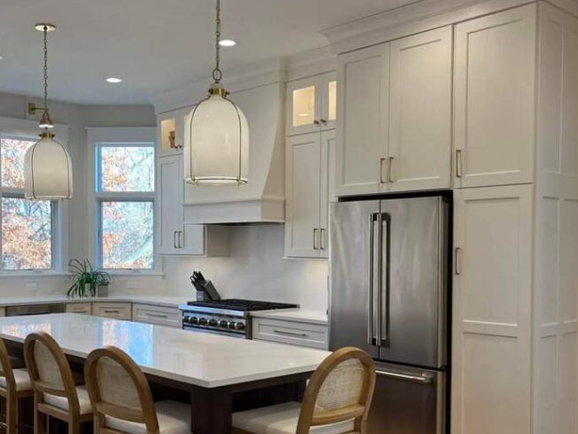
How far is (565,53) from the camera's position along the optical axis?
4046 millimetres

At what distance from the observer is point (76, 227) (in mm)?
6925

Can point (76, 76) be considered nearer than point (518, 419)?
No

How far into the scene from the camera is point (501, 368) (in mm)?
3879

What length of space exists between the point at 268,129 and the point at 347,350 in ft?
10.3

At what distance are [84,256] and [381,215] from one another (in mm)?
3792

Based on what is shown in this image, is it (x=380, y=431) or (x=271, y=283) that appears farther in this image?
(x=271, y=283)

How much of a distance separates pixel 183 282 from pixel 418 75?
3.51 metres

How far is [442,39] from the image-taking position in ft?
13.7

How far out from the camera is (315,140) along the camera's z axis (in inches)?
208

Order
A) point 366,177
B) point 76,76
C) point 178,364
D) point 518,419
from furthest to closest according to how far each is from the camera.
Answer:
point 76,76, point 366,177, point 518,419, point 178,364

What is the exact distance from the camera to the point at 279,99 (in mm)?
5475

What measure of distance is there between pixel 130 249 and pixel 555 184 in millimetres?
4482

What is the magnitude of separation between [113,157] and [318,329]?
3.41 metres

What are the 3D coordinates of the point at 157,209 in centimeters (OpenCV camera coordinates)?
(-130, -8, 665)

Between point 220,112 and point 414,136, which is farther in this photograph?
point 414,136

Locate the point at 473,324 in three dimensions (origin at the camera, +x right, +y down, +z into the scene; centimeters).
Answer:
(106, 62, 400)

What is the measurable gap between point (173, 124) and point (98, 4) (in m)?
2.39

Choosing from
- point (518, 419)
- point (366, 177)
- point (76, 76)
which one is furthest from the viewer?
point (76, 76)

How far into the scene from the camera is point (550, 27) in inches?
154

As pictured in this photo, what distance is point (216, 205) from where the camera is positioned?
588 centimetres

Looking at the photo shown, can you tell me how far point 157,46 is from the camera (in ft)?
16.6

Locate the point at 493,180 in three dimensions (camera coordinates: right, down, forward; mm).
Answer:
(1142, -197, 3944)
